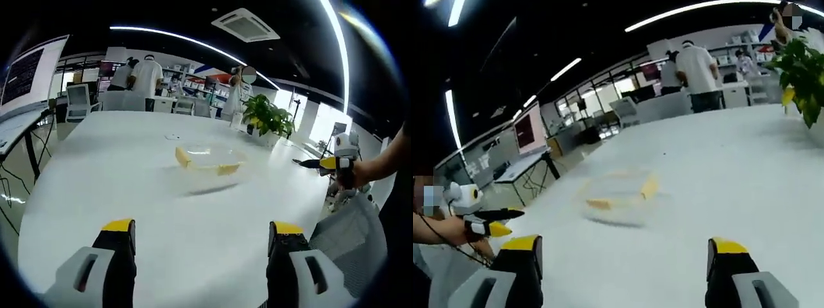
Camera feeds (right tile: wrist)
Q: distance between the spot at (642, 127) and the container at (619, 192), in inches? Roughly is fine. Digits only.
31
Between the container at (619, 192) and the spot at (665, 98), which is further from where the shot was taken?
spot at (665, 98)
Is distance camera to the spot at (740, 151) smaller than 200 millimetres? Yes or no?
No
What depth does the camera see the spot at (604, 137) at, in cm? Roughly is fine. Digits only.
501
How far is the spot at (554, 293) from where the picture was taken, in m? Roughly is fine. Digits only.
0.20
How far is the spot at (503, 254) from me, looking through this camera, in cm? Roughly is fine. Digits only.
6
